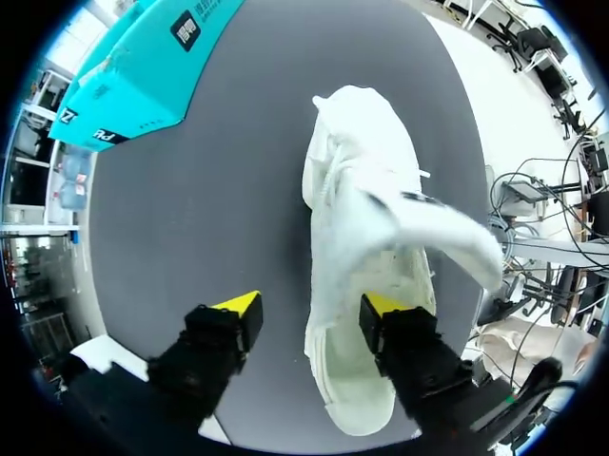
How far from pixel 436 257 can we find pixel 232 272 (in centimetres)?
22.5

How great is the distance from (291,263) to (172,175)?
0.186 m

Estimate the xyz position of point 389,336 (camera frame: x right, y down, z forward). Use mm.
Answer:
(35, 49, 71)

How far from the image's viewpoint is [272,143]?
0.655ft

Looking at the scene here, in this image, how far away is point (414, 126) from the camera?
191mm

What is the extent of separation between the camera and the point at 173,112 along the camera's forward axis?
18.4 centimetres

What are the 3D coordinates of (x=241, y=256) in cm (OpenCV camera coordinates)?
(-7.1, 3.5, 20.0)

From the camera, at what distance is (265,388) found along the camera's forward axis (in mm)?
199

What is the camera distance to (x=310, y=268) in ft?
0.644

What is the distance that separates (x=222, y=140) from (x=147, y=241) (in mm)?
171

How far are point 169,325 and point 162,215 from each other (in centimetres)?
15.6

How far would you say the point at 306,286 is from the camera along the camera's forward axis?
197 mm

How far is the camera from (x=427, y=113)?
19.0 cm

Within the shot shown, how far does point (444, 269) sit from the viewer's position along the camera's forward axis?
0.189 metres
